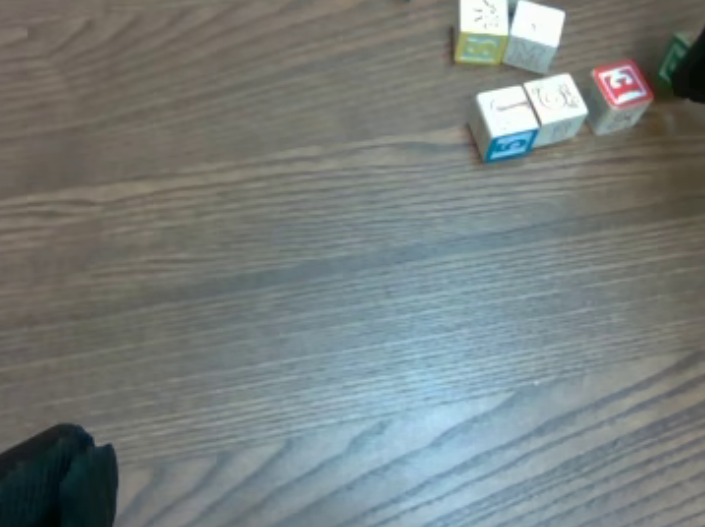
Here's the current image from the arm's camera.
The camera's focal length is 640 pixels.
Moving straight along its axis, the tool tip reaches the level of the red-printed cube @ (623, 97) after 12.1 in.
Seen from the wrist camera, the red-printed cube @ (623, 97) is offset from the fingertips by 5.0 in right.
